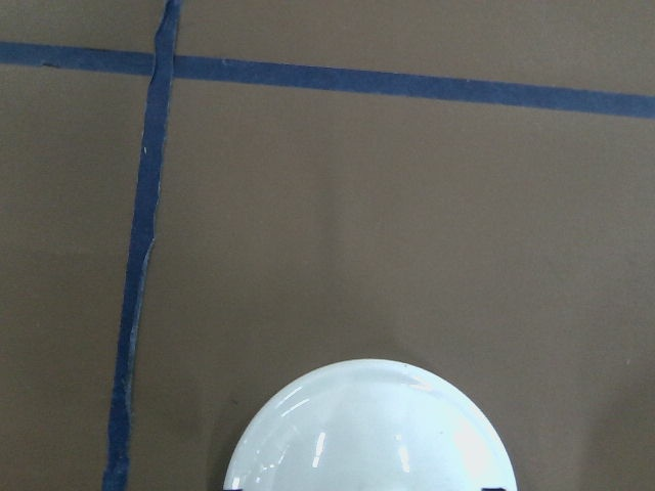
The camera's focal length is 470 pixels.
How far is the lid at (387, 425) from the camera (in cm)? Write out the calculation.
Actual size ≈ 9.2 cm
Endpoints: (249, 425), (491, 425)
Size in pixels = 491 − 249 = 242 px
Distance from the camera = focal length × actual size ÷ size in pixels = 470 × 9.2 ÷ 242 = 17.9 cm
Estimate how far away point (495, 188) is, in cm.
19.4
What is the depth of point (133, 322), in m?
0.189
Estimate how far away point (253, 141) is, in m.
0.195
